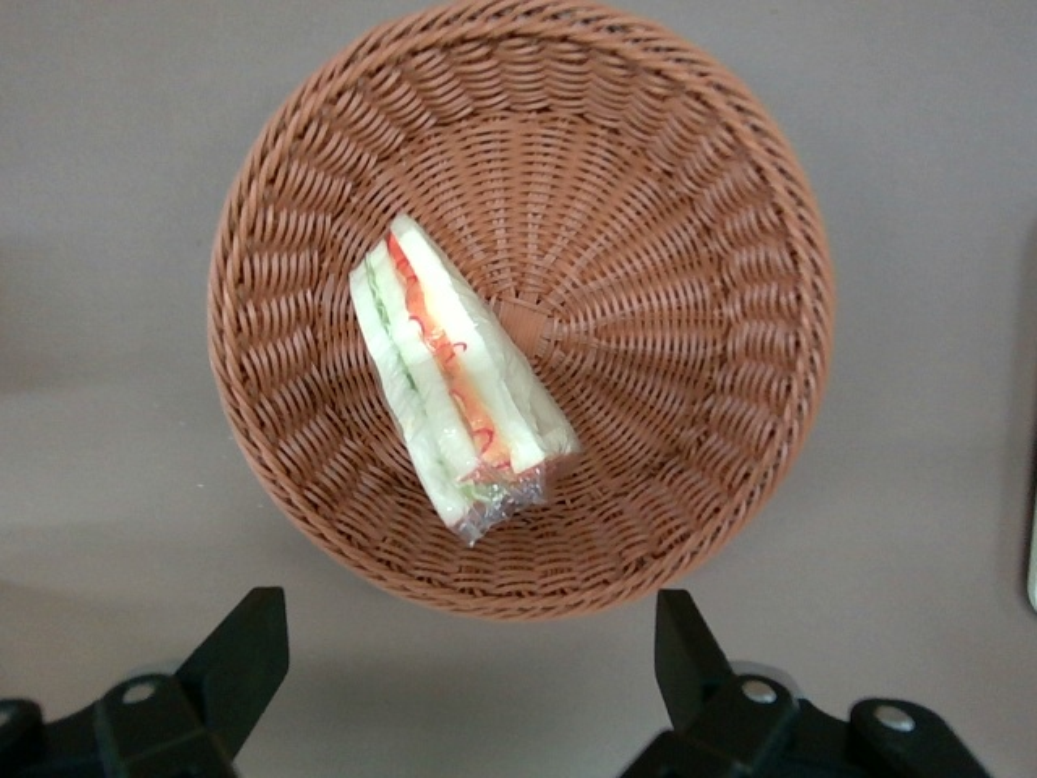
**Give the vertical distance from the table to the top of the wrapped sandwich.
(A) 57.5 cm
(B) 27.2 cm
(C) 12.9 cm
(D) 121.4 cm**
C

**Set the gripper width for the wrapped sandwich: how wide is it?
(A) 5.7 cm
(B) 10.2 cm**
A

